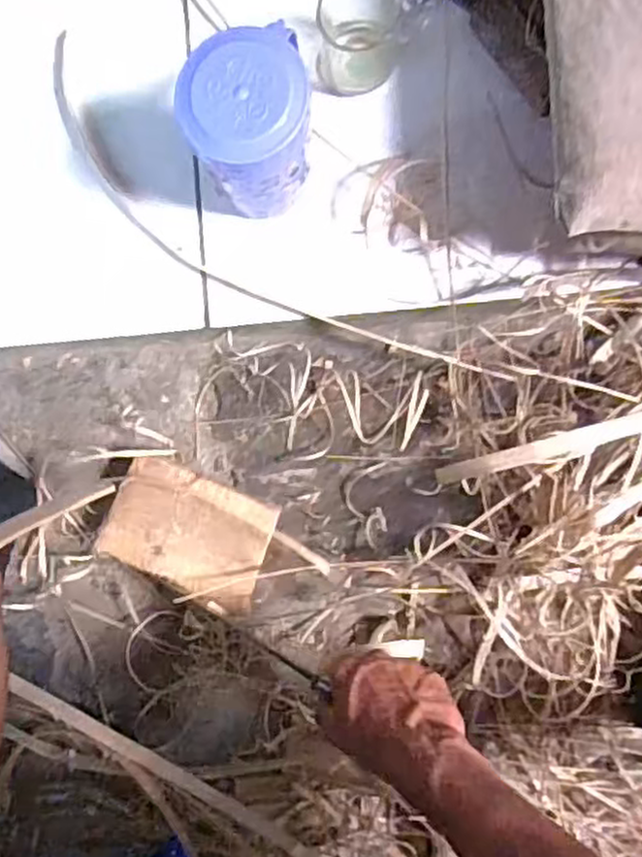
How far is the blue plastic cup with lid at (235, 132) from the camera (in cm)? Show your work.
Edges: (245, 26), (246, 218)
Actual size ≈ 16.3 cm
Size in pixels = √((246 - 245)² + (218 - 26)²) = 192 px
Focal length ≈ 730 px
Distance = focal length × actual size / size in pixels = 730 × 16.3 / 192 = 62.0 cm
